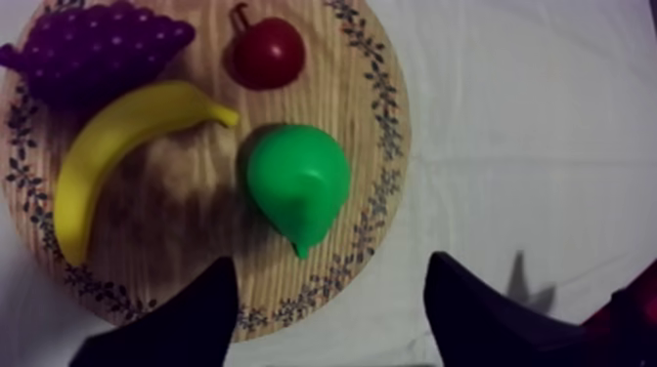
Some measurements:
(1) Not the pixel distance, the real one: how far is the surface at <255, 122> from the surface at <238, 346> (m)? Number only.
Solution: 0.181
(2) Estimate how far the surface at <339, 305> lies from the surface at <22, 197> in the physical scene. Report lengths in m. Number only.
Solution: 0.272
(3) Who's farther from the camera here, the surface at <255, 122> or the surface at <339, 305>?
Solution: surface at <339, 305>
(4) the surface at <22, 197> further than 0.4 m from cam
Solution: no
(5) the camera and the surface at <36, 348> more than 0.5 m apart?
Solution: no
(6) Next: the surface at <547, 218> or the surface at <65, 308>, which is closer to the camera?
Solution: surface at <65, 308>
